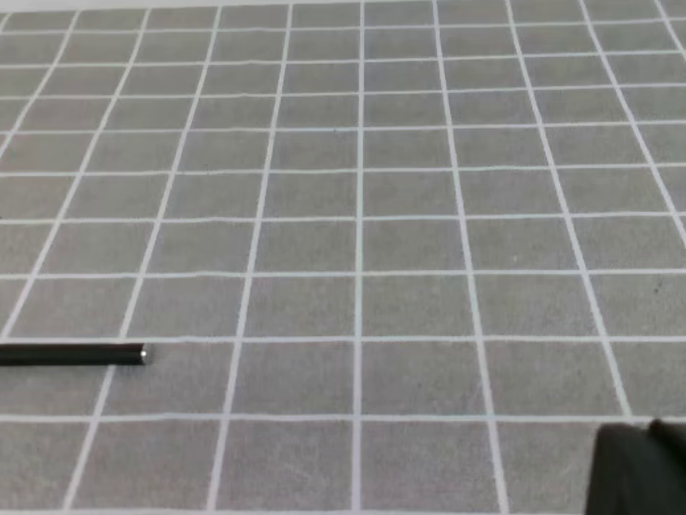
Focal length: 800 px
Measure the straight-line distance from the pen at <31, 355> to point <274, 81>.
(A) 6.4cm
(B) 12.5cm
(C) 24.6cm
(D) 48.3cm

C

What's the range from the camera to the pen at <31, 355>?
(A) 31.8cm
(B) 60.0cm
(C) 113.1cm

A

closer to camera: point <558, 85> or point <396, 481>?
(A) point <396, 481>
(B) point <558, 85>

A

